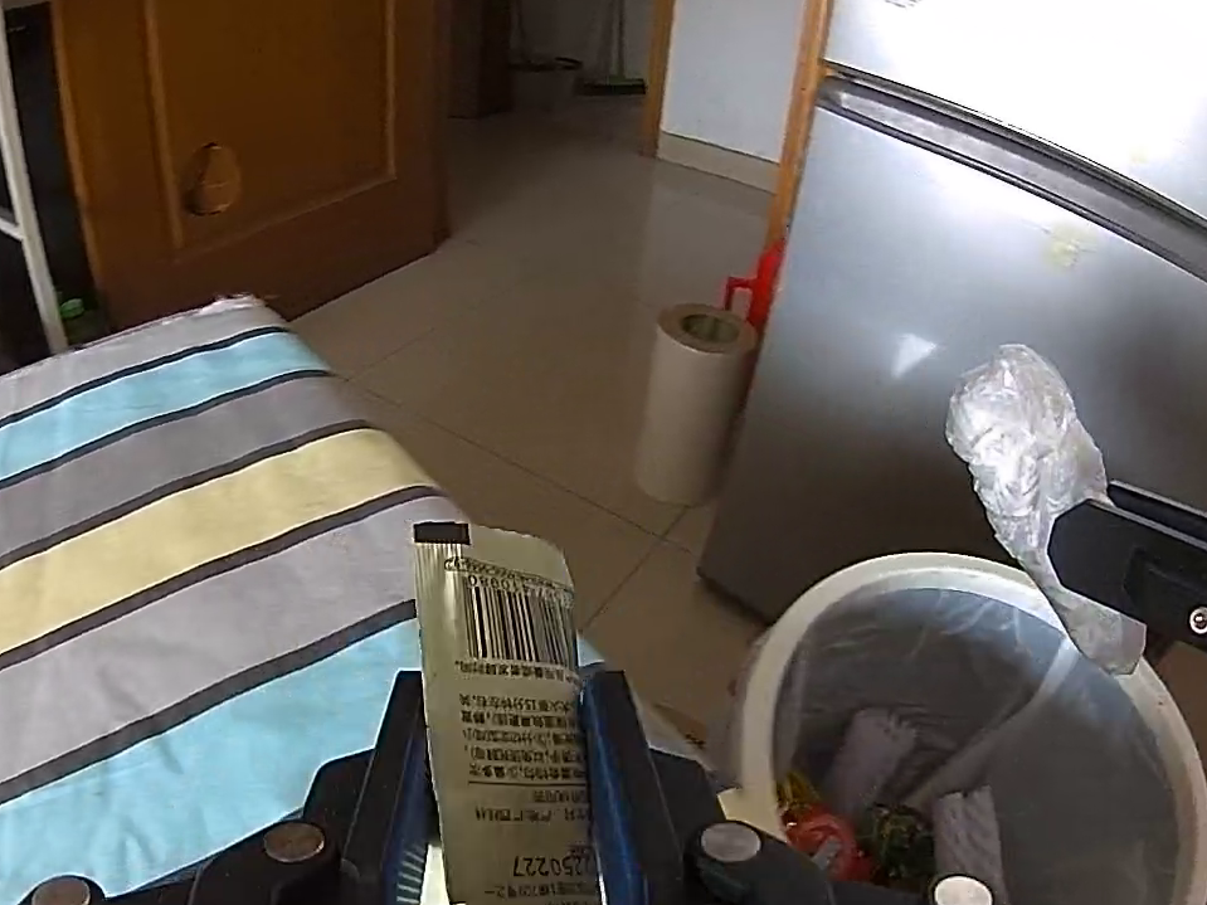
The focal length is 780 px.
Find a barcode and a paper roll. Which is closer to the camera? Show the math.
Barcode: at (521, 619), depth ~ 11.9 cm
Paper roll: at (694, 399), depth ~ 94.7 cm
Depths: 11.9 < 94.7
Answer: barcode
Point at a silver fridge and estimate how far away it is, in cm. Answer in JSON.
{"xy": [1091, 179], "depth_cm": 43.2}
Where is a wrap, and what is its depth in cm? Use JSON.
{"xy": [1023, 468], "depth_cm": 12.5}
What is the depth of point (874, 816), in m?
0.382
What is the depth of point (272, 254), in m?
1.284
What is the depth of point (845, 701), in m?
0.384
